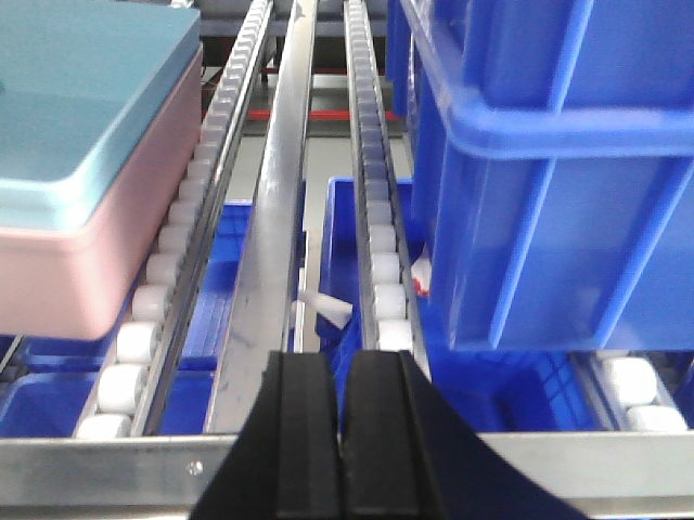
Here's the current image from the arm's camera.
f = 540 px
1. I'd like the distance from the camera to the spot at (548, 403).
Roughly 80.6 centimetres from the viewpoint.
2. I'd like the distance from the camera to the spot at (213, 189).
Roughly 50.6 centimetres from the viewpoint.
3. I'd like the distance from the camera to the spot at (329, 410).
Roughly 9.3 centimetres from the viewpoint.
